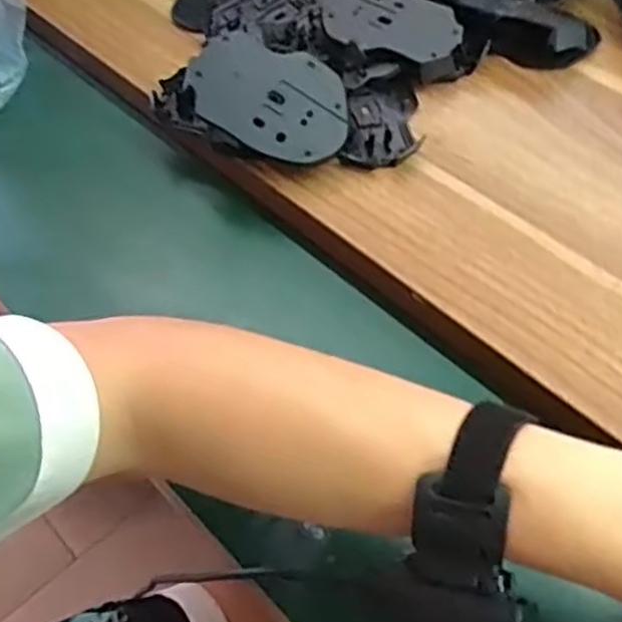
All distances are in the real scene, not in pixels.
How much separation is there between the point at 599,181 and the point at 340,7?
23.1cm

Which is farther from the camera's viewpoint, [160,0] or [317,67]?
[160,0]

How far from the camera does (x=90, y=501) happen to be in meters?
1.159

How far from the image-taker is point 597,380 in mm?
430

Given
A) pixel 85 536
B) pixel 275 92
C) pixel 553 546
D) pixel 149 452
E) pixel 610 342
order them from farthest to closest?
1. pixel 85 536
2. pixel 275 92
3. pixel 610 342
4. pixel 149 452
5. pixel 553 546

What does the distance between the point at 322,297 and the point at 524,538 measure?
0.242 meters

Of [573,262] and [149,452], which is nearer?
[149,452]

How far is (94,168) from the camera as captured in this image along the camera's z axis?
543 millimetres

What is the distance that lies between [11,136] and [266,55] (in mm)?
219

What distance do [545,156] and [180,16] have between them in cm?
30.0

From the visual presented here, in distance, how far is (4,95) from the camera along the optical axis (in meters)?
0.607

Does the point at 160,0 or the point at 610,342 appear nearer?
the point at 610,342

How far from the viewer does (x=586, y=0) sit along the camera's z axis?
63.3 centimetres

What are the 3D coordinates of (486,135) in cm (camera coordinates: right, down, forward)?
(12.1, -12.1, 54.7)

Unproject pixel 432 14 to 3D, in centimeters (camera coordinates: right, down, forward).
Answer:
(9.0, -21.9, 58.3)

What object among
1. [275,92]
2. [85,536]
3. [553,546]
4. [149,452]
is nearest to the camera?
[553,546]

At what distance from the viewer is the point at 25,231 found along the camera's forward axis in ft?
1.733

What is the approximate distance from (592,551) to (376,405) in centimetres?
9.6

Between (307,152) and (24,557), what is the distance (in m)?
0.878

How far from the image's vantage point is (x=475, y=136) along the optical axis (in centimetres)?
54.5

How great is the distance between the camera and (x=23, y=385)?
295 mm

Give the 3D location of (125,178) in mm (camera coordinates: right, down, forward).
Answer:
(-127, -91, 531)

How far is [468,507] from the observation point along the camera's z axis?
29.5 centimetres
